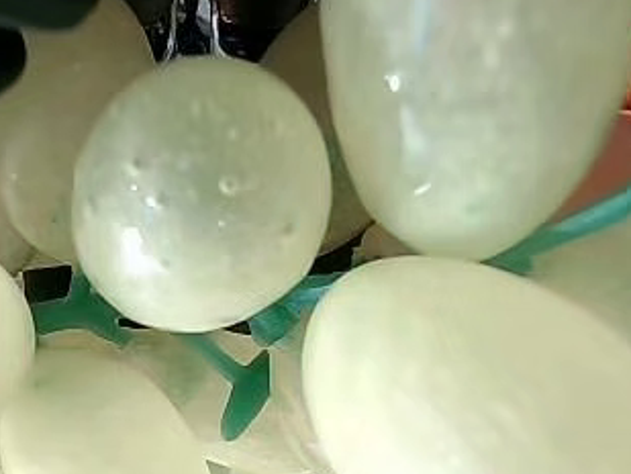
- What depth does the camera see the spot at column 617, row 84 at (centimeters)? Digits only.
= 6
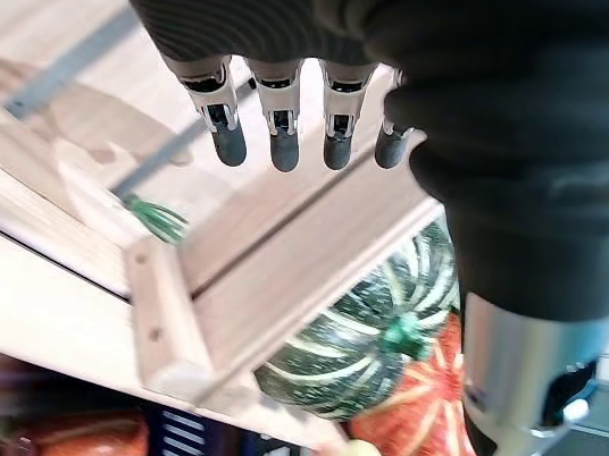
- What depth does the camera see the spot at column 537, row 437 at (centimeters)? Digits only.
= 6
